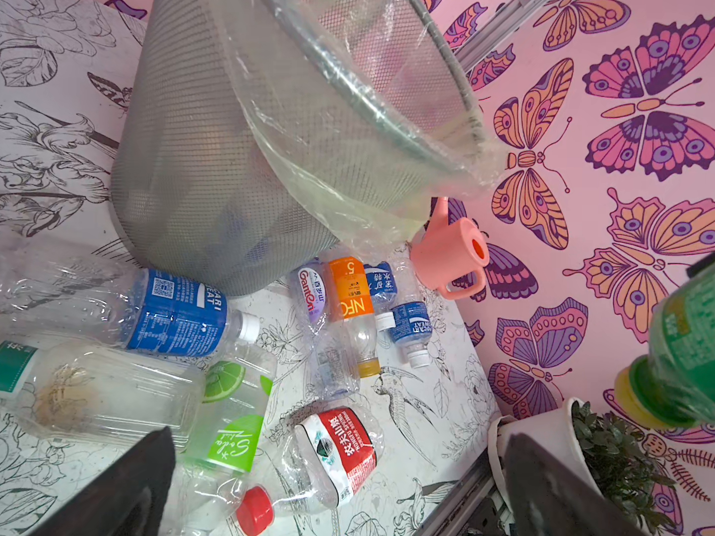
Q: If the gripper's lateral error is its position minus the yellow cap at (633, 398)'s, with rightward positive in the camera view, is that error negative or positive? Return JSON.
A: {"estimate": "negative"}
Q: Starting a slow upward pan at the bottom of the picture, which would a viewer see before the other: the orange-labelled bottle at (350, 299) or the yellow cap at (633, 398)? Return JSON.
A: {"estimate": "the yellow cap"}
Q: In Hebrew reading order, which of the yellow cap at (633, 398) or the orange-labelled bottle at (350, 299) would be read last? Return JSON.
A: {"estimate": "the orange-labelled bottle"}
